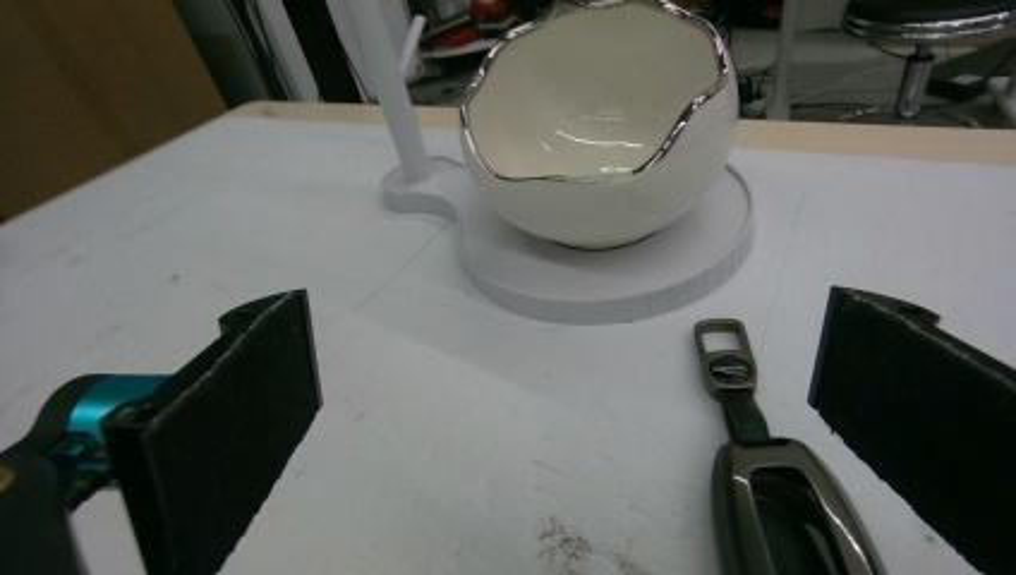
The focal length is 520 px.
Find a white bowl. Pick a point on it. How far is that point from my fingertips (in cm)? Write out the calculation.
Where the fingertips would meet: at (548, 317), depth ≈ 11.2 cm
White bowl: at (600, 123), depth ≈ 30.9 cm
Ahead = object depth − fingertip depth = 30.9 − 11.2 = 19.7 cm
Right of the fingertips ≈ 4.6 cm
Down from the fingertips ≈ -10.4 cm
Straight-line distance = √(ahead² + right² + down²) = √(19.7² + 4.6² + (-10.4)²) = 22.7 cm
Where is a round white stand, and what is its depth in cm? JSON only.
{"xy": [624, 269], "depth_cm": 26.2}
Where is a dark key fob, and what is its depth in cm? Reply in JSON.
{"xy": [777, 492], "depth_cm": 16.7}
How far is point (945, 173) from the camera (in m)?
0.294
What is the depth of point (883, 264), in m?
0.249
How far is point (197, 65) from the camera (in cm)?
152.6
